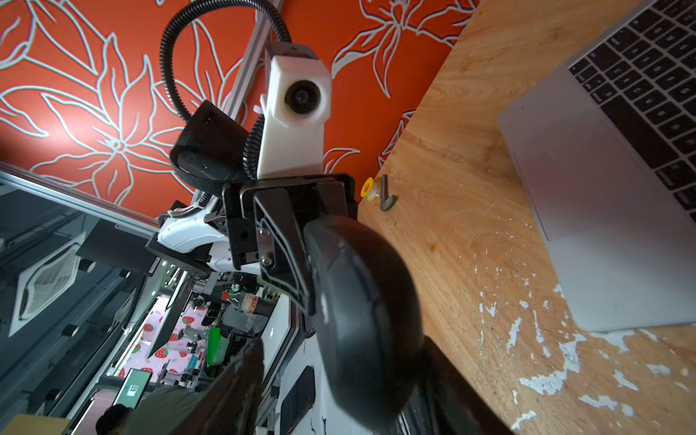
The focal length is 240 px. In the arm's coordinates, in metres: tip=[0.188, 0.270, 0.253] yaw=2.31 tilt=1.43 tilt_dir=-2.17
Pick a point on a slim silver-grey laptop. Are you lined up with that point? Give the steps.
Slim silver-grey laptop: pixel (600, 130)
Spot straight below the gripper: (621, 428)
Offset right in the picture ≈ 0.136 m (measured parallel to the ground, though from here the point appears left of the landing spot)
Offset up in the picture ≈ 0.212 m
Picture right, in the arm's axes = (cos(yaw), sin(yaw)) = (cos(2.31), sin(2.31)) = (-0.674, 0.739)
Picture up, in the arm's axes = (-sin(yaw), cos(yaw)) = (-0.739, -0.674)
Move = offset right × picture right + offset up × picture up = 0.136 × (-0.674, 0.739) + 0.212 × (-0.739, -0.674) = (-0.248, -0.042) m
New position = tip + move = (0.188, 0.270) + (-0.248, -0.042) = (-0.060, 0.228) m
Length of the move = √((-0.248)² + (-0.042)²) = 0.252 m
Lined up (within 0.02 m)? 0.252 ≥ 0.02, so no
